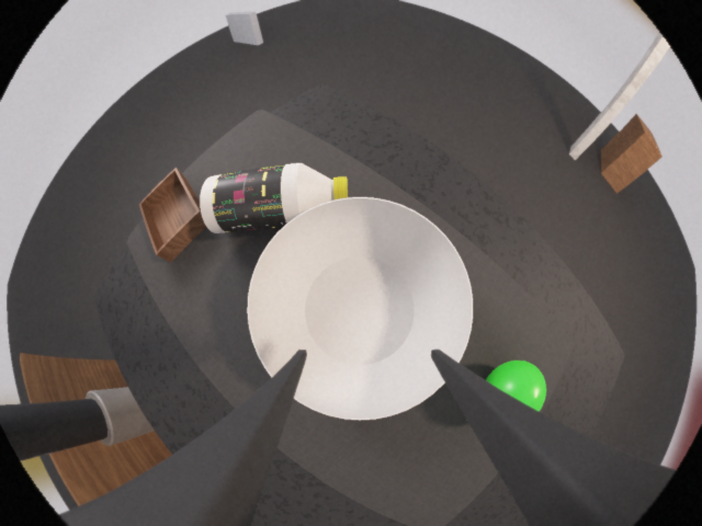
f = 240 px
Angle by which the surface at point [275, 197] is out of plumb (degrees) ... 55
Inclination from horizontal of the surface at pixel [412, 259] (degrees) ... 42
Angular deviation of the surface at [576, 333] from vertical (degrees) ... 90
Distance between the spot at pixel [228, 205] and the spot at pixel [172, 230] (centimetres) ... 13.2
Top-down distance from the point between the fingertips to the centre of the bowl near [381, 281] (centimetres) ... 3.4
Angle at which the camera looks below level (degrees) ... 73
